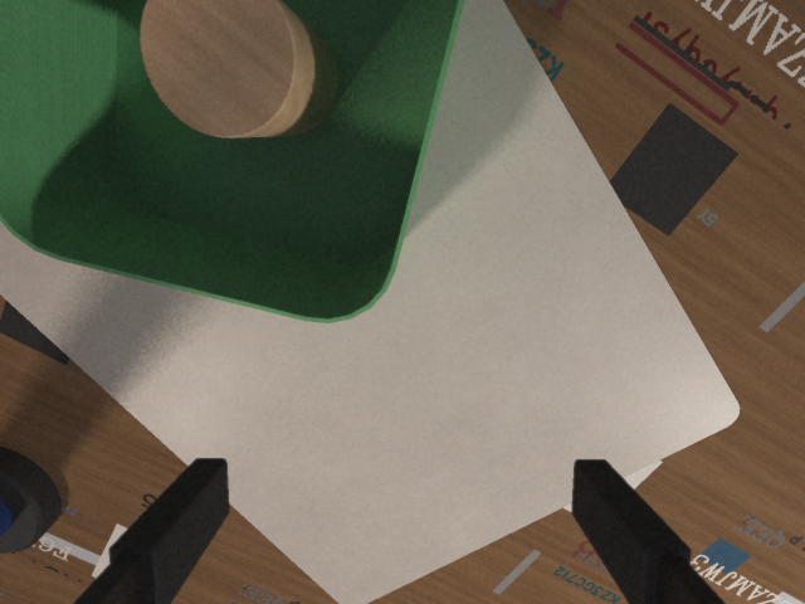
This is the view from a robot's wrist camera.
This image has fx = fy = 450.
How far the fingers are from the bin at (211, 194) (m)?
Around 0.214 meters.

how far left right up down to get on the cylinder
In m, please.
0.057 meters to the left / 0.120 meters up.

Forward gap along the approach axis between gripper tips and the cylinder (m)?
Around 0.067 meters.

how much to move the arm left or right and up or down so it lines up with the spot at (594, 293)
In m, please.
0.117 meters to the right / 0.028 meters up.

